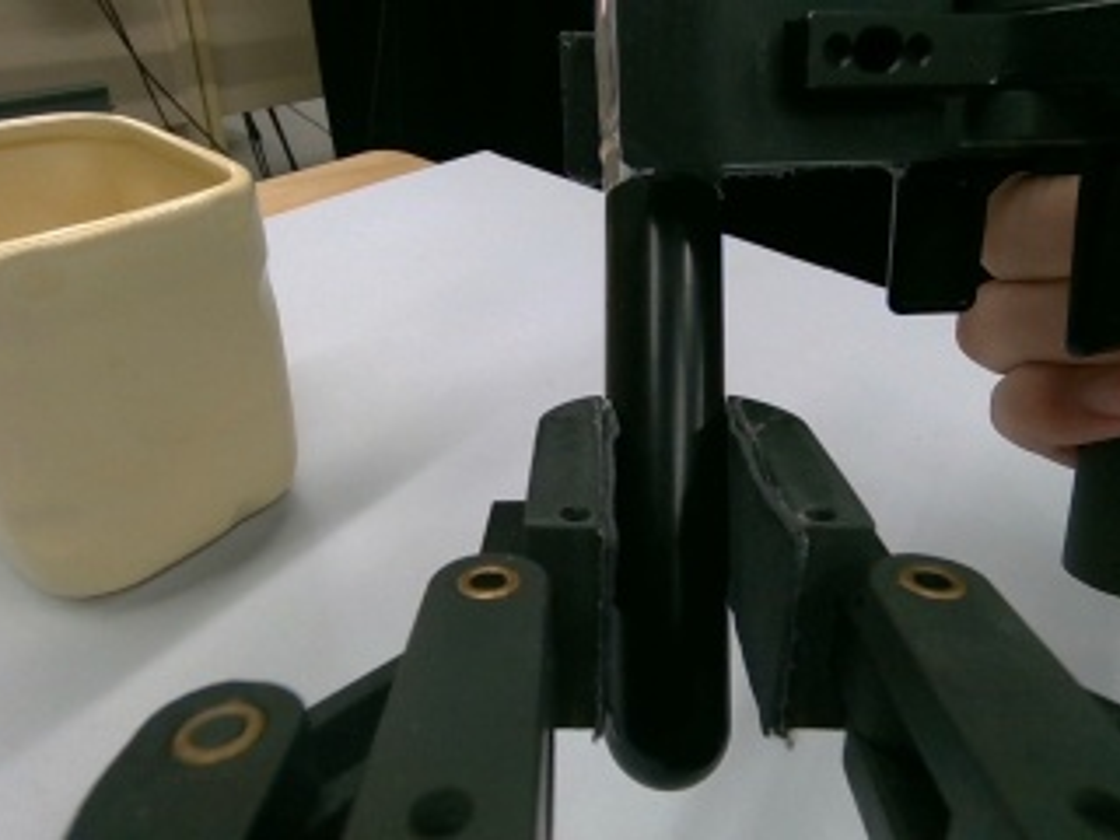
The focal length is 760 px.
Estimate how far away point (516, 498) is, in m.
0.272
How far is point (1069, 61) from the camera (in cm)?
8.3
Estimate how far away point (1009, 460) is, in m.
0.319
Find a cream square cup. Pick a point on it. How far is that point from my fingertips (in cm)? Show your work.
Where the fingertips would meet: at (658, 464), depth ≈ 11.2 cm
Cream square cup: at (64, 327), depth ≈ 16.7 cm
Forward = object depth - fingertip depth = 16.7 - 11.2 = 5.5 cm
Right of the fingertips ≈ -12.6 cm
Down from the fingertips ≈ -2.7 cm
Total distance = √(forward² + right² + down²) = √(5.5² + (-12.6)² + (-2.7)²) = 14.0 cm
